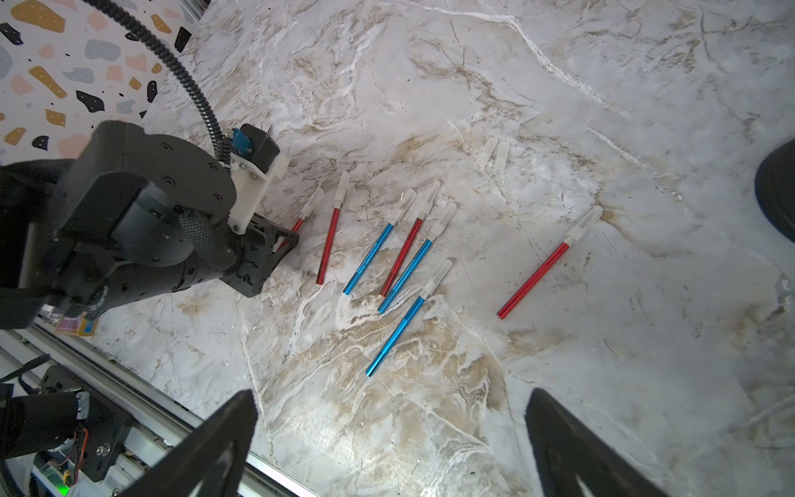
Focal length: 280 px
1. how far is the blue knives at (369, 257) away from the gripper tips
24.0 centimetres
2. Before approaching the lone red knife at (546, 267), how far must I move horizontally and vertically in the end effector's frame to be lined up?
right: 15.0 centimetres; down: 5.1 centimetres
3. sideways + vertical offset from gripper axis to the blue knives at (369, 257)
left: 2.8 centimetres; down: 7.0 centimetres
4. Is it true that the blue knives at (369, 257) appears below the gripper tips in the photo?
no
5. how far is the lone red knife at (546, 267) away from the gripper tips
23.6 centimetres
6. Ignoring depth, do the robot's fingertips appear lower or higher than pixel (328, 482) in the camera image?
higher
